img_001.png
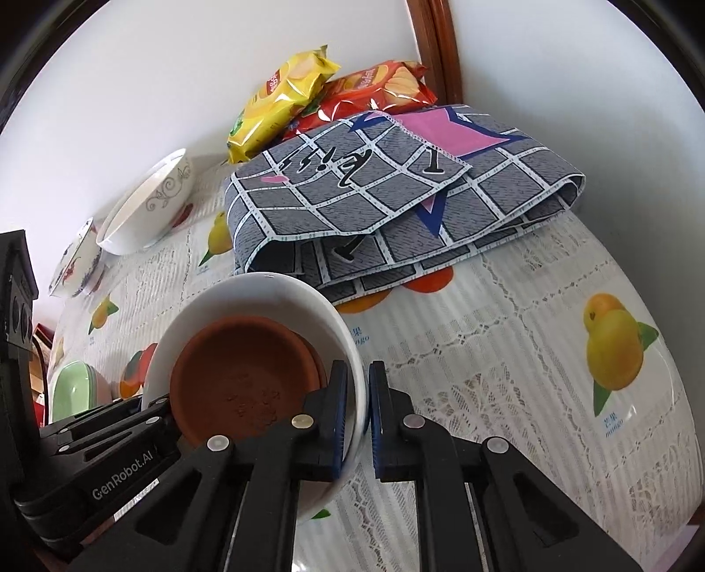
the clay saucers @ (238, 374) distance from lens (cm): 12.7
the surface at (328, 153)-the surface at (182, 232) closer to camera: surface at (328, 153)
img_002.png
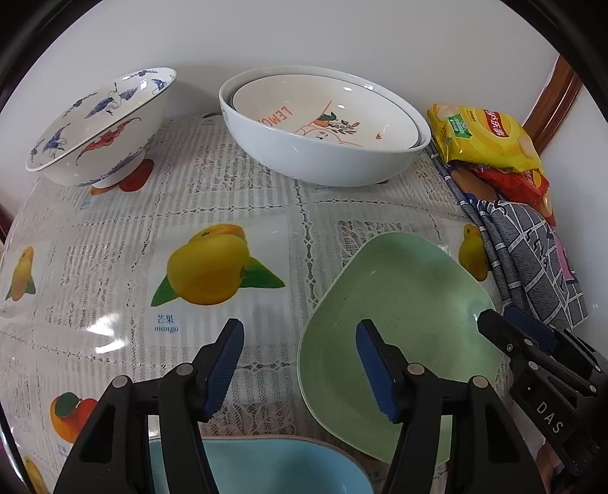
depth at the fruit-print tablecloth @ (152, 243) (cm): 15.2
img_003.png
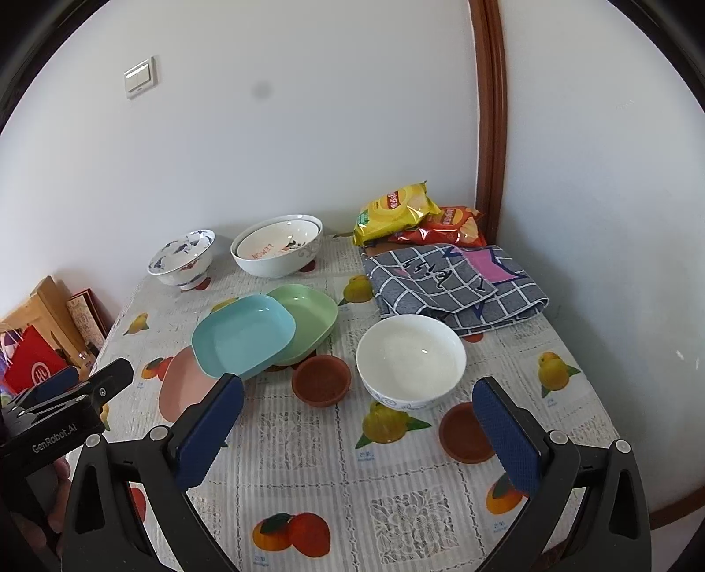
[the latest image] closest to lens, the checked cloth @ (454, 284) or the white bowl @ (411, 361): white bowl
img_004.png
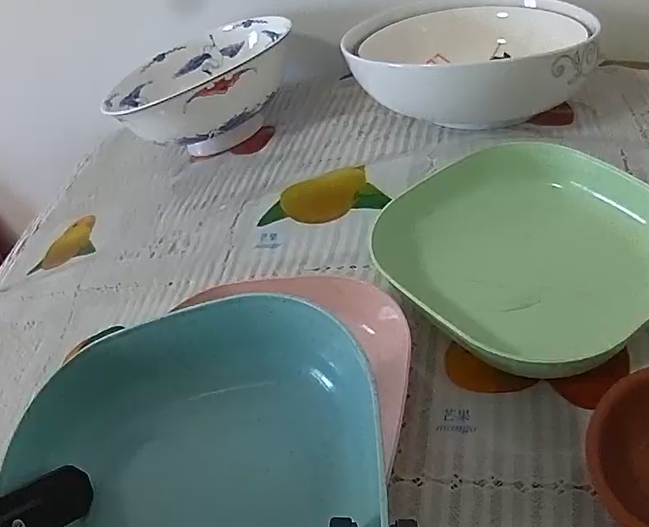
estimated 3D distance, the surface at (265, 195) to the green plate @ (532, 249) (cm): 18.7
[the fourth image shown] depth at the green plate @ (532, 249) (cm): 26.1
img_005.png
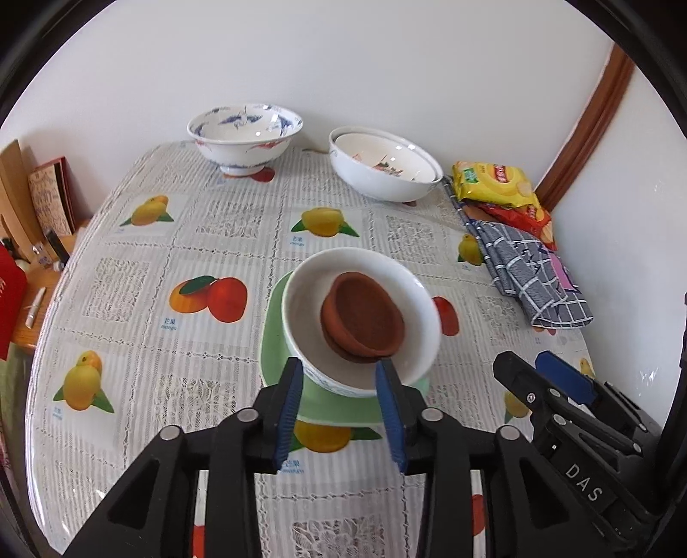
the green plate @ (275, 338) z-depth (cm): 19.7
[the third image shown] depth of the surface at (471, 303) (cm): 37.8
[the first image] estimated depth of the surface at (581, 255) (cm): 14.6
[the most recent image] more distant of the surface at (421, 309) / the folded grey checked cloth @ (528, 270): folded grey checked cloth @ (528, 270)
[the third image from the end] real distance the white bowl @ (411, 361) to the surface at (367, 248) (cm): 30.3
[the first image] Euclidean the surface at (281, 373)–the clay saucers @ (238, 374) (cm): 2.4
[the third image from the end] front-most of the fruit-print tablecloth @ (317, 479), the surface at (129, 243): fruit-print tablecloth @ (317, 479)
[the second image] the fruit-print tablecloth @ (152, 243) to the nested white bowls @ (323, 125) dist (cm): 21.2
